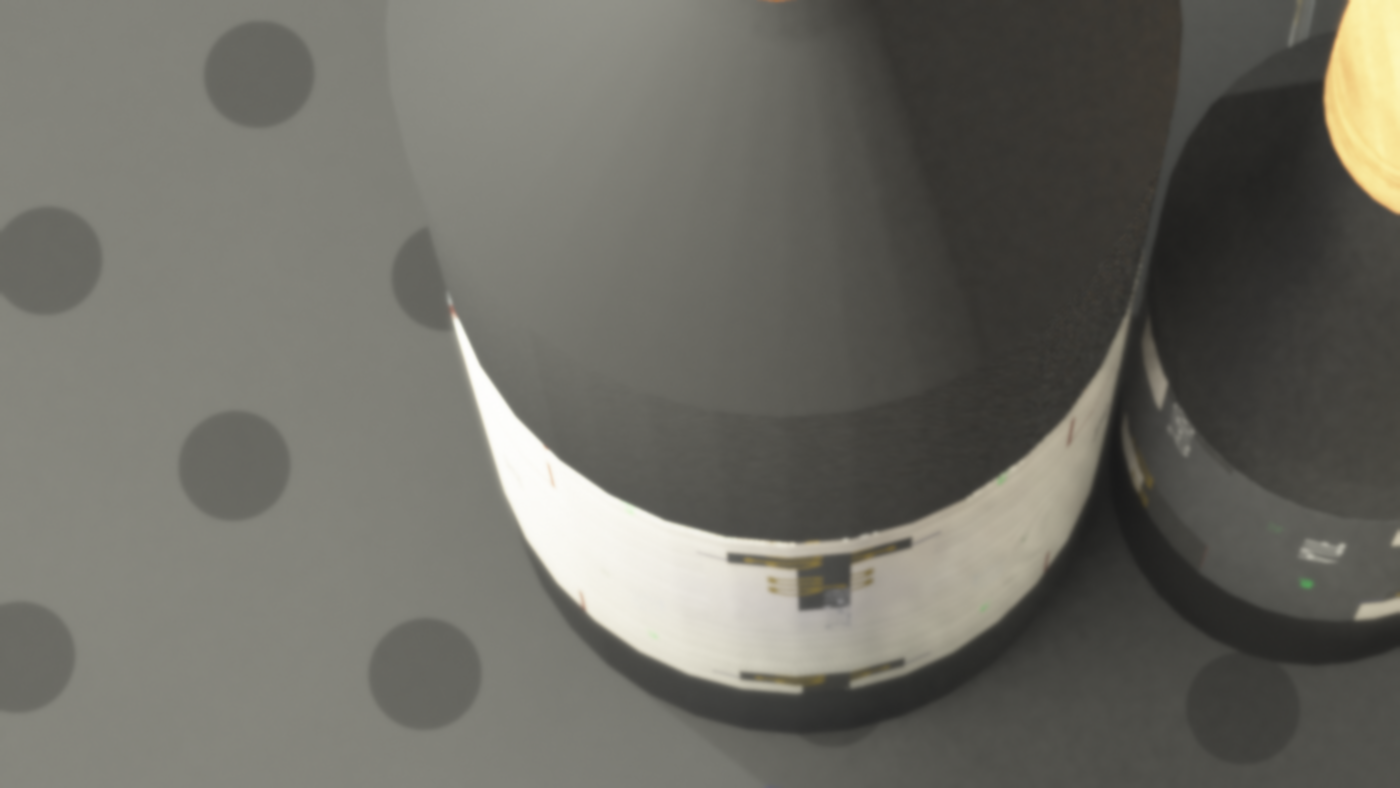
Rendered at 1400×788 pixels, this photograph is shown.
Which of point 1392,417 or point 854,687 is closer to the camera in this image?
point 1392,417

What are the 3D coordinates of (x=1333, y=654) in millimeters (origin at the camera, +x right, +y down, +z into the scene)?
(92, 38, 858)

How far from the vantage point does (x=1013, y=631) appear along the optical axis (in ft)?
2.809

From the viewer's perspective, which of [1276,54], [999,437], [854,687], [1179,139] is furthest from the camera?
[1179,139]

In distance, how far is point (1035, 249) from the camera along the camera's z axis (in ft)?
2.075

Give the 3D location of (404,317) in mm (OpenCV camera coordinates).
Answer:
(-44, -11, 881)

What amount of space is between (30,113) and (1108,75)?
0.970 feet

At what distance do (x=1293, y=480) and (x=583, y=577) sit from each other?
108 mm

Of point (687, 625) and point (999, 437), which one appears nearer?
point (999, 437)

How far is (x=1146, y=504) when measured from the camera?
32.66 inches

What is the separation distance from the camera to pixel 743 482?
0.679 metres

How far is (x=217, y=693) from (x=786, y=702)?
9.0 centimetres

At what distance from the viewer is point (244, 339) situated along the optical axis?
0.881m

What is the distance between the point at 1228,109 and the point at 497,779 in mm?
188

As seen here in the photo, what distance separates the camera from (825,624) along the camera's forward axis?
2.537 ft

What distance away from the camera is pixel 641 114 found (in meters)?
0.609

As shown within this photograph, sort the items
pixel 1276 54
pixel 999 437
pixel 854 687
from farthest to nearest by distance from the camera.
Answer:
pixel 854 687, pixel 1276 54, pixel 999 437

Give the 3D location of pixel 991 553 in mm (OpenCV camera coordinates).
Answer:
(38, 21, 767)

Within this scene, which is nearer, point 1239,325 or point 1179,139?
point 1239,325

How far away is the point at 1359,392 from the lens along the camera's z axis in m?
0.715

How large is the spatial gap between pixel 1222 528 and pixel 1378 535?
0.114 ft

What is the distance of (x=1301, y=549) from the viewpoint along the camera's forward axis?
0.781 metres

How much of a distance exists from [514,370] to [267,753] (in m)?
0.199
